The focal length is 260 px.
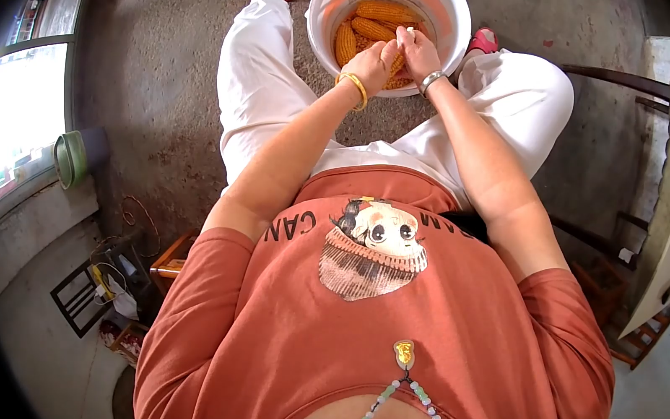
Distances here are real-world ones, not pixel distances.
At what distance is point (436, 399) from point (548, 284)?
0.16 m

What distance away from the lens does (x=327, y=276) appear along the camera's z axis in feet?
0.65

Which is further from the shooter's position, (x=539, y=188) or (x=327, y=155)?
(x=539, y=188)

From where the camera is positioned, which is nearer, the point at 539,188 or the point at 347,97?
the point at 347,97

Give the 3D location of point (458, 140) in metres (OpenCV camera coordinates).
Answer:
(0.170, -0.096, 0.320)

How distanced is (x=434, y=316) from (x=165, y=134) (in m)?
1.09

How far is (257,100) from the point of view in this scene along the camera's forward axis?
390 millimetres

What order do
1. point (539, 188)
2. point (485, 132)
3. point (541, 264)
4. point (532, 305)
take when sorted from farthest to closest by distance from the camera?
point (539, 188), point (485, 132), point (541, 264), point (532, 305)

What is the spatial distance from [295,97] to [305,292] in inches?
13.98

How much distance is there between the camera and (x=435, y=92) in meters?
0.33

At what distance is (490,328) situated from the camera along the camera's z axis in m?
0.15

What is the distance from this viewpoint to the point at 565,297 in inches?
6.08

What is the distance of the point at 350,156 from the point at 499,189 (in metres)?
0.21

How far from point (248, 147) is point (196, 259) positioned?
234mm

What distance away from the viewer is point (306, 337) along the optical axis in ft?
0.52

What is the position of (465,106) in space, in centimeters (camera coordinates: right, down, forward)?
(18.3, -14.7, 31.3)

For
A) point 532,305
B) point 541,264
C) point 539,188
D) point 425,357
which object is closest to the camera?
point 425,357

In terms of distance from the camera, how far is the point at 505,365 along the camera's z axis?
12.7cm

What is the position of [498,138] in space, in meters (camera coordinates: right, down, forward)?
(0.221, -0.097, 0.293)

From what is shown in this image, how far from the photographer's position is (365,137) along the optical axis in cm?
79.7

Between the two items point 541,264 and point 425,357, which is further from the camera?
point 541,264

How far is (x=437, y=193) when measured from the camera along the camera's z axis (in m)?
0.32

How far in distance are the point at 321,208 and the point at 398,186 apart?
4.21 inches
